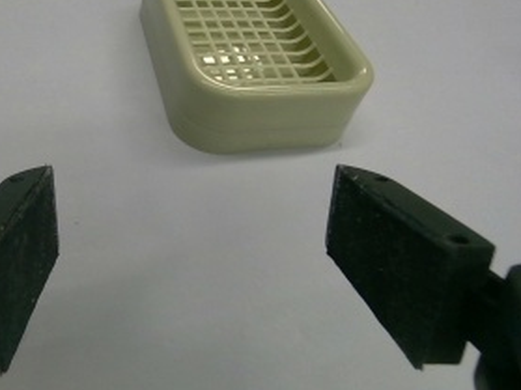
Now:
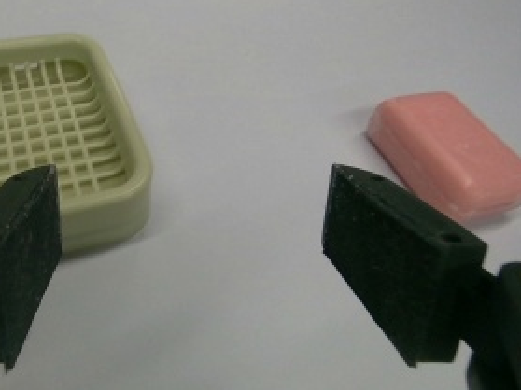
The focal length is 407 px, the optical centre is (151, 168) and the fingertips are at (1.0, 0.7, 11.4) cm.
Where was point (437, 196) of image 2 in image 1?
out of view
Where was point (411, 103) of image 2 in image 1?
out of view
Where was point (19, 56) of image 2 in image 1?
out of view
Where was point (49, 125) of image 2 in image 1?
[246, 32]
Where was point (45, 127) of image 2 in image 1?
[243, 33]
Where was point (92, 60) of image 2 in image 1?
out of view
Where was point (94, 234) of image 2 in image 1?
[291, 132]
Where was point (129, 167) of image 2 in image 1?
[339, 73]
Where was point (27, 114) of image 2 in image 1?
[223, 20]
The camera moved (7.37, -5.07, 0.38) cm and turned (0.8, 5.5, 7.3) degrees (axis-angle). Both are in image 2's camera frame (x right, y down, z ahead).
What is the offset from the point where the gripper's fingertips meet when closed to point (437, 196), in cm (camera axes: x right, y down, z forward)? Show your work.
In image 1: out of view, so can't triangulate
Depth ≈ 20.9 cm
Right of the camera ≈ 14.9 cm
Down from the camera ≈ 1.5 cm
From the fingertips = (right, down, depth) - fingertips = (14.9, 1.5, 20.9) - (1.0, 0.7, 11.4) = (13.9, 0.8, 9.5) cm
Is that point where the fingertips would close? no
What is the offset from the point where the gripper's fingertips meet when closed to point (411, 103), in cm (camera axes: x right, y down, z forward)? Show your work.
In image 1: out of view, so can't triangulate
Depth ≈ 23.5 cm
Right of the camera ≈ 15.2 cm
Down from the camera ≈ -3.8 cm
From the fingertips = (right, down, depth) - fingertips = (15.2, -3.8, 23.5) - (1.0, 0.7, 11.4) = (14.2, -4.5, 12.1) cm
Is that point where the fingertips would close? no
